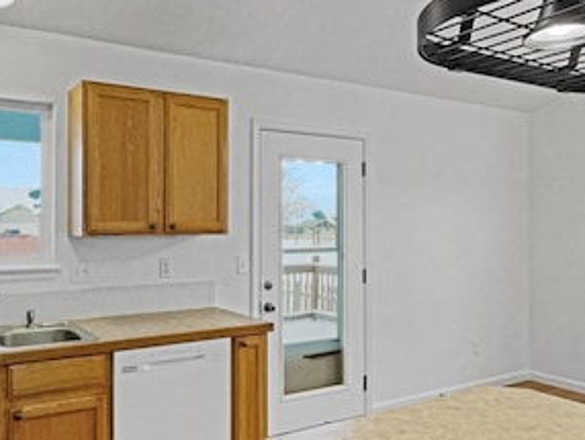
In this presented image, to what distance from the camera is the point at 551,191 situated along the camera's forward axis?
5.67 m

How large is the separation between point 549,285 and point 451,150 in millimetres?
1534

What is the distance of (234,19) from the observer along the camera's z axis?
133 inches

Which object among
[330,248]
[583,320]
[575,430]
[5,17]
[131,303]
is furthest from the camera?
[583,320]

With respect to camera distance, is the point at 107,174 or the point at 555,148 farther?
the point at 555,148

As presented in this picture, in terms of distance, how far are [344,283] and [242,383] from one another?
1.48 m

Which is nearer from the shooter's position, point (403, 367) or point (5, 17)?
point (5, 17)

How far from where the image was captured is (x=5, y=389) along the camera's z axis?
252 cm

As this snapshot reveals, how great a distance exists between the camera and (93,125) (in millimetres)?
2991

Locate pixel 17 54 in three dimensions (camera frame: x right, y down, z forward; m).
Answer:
(-1.44, -0.87, 3.08)

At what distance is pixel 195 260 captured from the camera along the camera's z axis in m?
3.76

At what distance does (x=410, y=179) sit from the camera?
4.92m

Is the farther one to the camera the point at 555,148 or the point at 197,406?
the point at 555,148

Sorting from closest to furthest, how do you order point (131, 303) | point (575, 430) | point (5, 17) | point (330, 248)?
point (575, 430) → point (5, 17) → point (131, 303) → point (330, 248)

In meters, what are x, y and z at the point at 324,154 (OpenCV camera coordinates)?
(0.20, -0.46, 4.36)

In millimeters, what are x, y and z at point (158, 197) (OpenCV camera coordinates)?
(-707, -122, 3214)

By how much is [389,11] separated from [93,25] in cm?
170

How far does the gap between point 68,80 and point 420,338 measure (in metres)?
3.28

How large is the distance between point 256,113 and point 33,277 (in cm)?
171

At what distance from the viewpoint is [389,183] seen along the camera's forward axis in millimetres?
4779

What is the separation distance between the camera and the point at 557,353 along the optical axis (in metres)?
5.67

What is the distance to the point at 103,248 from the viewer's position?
3377 millimetres

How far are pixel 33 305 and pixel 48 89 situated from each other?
114 cm
